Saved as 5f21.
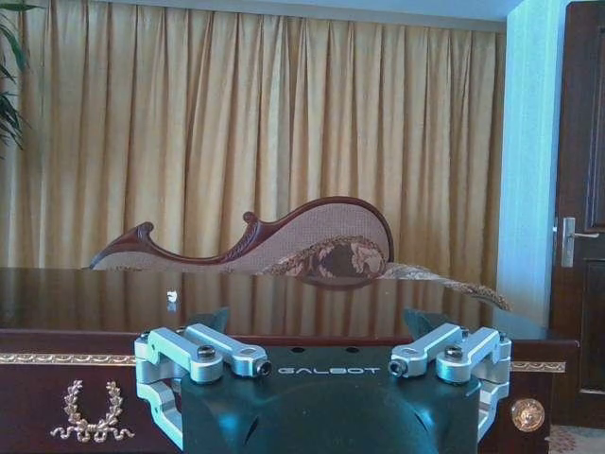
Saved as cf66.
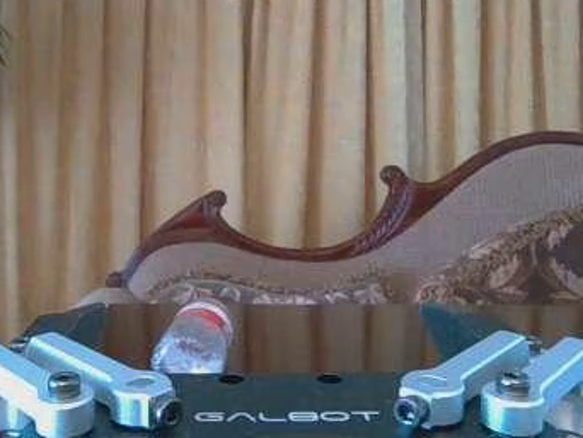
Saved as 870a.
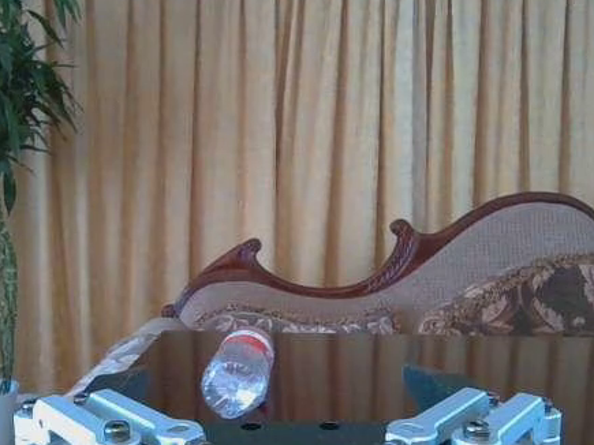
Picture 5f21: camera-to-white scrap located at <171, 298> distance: 58cm
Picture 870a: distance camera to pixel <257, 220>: 255cm
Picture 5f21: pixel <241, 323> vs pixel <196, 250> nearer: pixel <241, 323>
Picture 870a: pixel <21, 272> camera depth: 246cm
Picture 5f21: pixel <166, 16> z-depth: 250cm
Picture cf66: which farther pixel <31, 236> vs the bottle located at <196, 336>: pixel <31, 236>
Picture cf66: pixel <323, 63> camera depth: 264cm
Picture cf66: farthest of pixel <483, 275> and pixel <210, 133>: pixel <210, 133>
